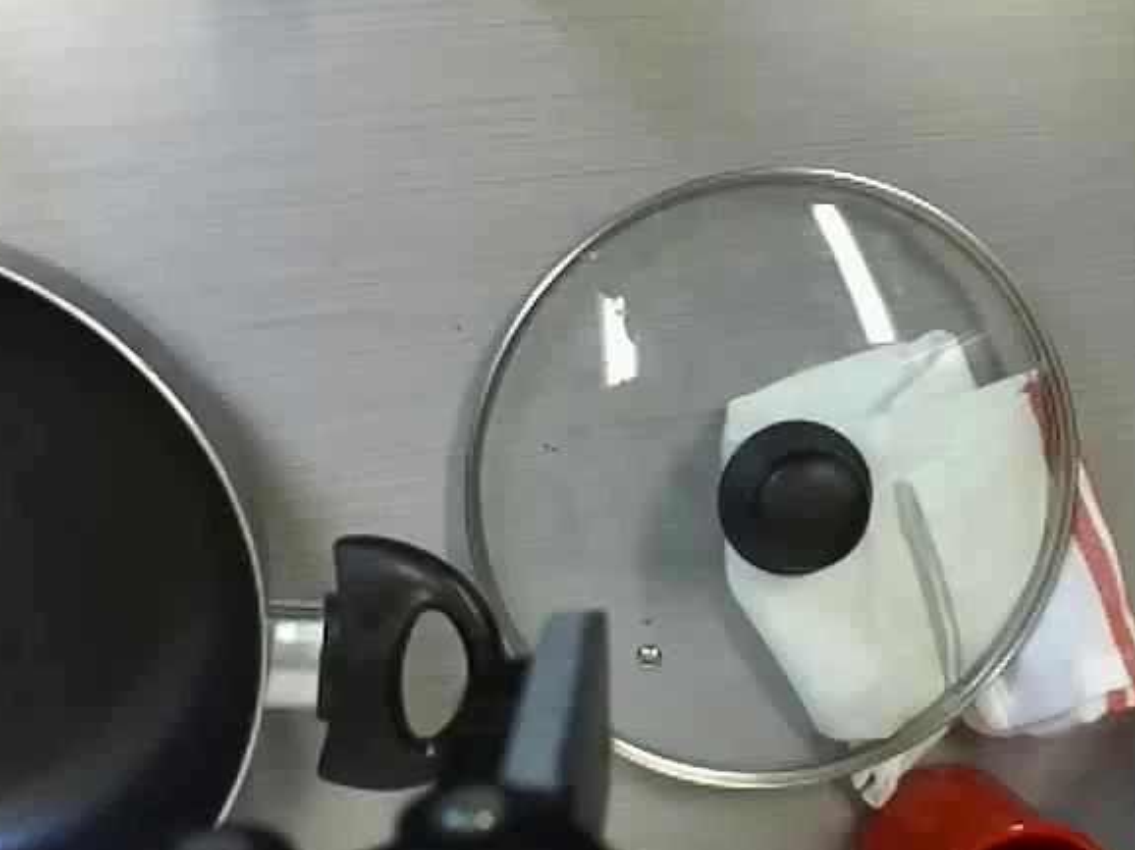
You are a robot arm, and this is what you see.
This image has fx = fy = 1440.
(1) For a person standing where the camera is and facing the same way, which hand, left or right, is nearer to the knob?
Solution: right
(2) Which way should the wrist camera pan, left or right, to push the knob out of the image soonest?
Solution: left
